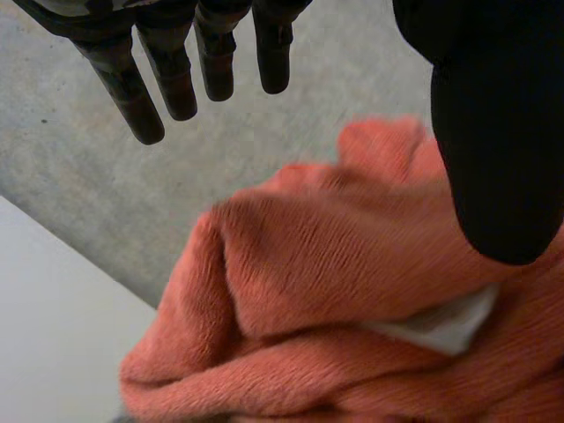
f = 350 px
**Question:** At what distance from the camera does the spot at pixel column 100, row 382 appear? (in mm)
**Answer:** 403mm

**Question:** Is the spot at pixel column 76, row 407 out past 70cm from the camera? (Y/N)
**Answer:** N

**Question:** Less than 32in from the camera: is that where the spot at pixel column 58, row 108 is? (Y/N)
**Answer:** Y

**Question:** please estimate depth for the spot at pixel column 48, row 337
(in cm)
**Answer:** 40.1cm

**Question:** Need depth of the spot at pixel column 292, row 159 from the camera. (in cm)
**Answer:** 53.2cm

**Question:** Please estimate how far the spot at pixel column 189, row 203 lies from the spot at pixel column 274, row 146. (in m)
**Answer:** 0.156m

